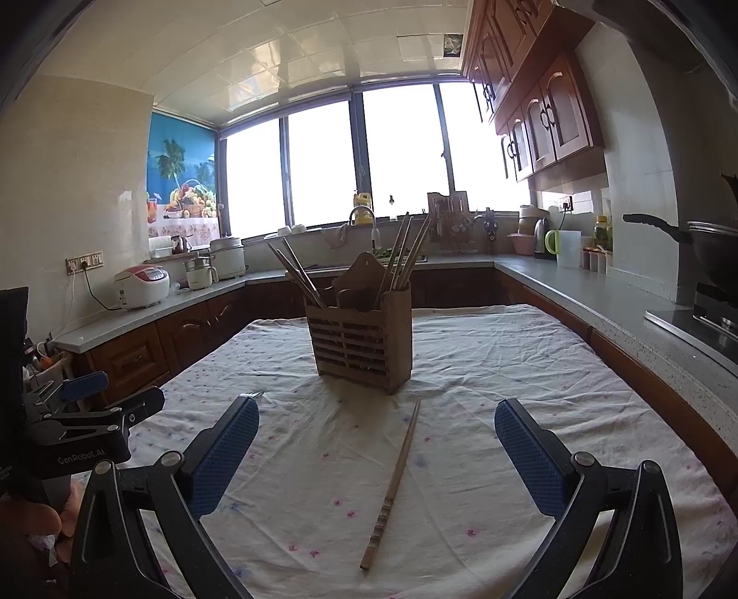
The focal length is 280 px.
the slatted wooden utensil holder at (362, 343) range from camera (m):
0.380
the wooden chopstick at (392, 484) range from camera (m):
0.221
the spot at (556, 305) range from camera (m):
0.622
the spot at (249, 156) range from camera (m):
2.116
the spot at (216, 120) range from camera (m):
1.879
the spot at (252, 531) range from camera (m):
0.166
